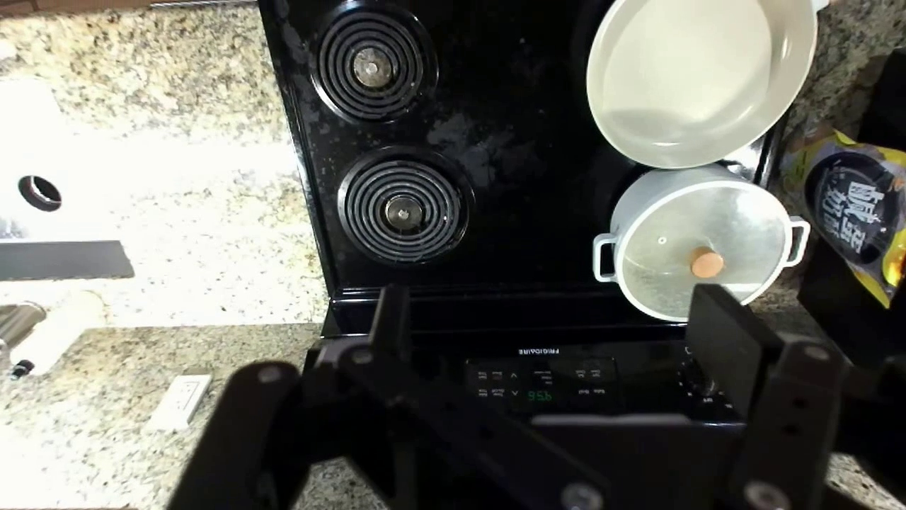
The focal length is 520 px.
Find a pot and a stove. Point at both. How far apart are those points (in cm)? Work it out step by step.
Pot: at (703, 229), depth ≈ 70.6 cm
Stove: at (467, 178), depth ≈ 72.3 cm
Gap in the image plane ≈ 32.8 cm
Depth gap = 72.3 - 70.6 = 1.7 cm
Distance = √(gap in the image plane² + depth gap²) = √(32.8² + 1.7²) = 32.8 cm
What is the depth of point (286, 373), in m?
0.107
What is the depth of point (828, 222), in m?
0.717
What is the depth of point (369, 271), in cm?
81.6
